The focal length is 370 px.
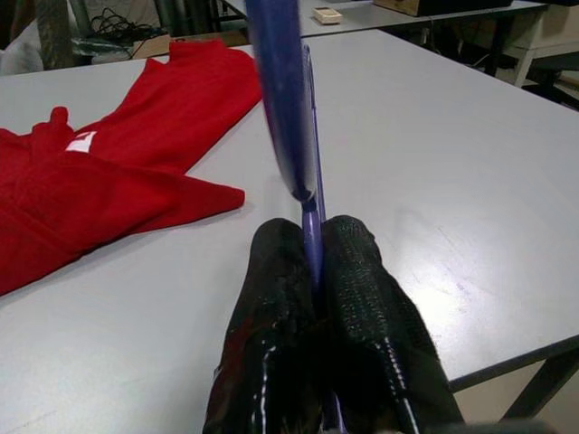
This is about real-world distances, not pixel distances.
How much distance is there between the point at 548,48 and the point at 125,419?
1.135 m

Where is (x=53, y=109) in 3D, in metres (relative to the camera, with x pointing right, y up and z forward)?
(-0.252, 0.112, 0.392)

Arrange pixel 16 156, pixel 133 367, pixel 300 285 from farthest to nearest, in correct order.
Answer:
pixel 16 156 → pixel 133 367 → pixel 300 285

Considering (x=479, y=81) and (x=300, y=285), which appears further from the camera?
(x=479, y=81)

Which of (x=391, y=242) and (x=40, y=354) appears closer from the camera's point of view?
(x=40, y=354)

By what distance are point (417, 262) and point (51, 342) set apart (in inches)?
8.78

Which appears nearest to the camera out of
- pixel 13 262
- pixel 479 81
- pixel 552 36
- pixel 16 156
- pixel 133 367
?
pixel 133 367

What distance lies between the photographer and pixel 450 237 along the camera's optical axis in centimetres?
26.3

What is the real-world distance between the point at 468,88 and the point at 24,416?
22.30 inches

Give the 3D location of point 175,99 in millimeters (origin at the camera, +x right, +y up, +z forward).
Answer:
(-139, 141, 449)

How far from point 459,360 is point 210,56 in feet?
1.717

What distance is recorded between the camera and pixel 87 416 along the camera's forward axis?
169 mm

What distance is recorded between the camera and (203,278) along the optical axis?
234mm

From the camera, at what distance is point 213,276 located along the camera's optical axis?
9.28 inches

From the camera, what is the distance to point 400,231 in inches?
10.54

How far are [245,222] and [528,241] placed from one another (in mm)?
205

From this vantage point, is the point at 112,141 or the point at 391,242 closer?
the point at 391,242

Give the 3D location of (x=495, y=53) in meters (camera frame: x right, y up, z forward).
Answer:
(0.515, 0.400, 0.907)

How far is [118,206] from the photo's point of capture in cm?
26.2

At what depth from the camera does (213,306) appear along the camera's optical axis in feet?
0.714

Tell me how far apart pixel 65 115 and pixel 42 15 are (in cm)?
98.8

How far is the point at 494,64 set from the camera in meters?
0.921

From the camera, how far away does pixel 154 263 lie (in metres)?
0.244
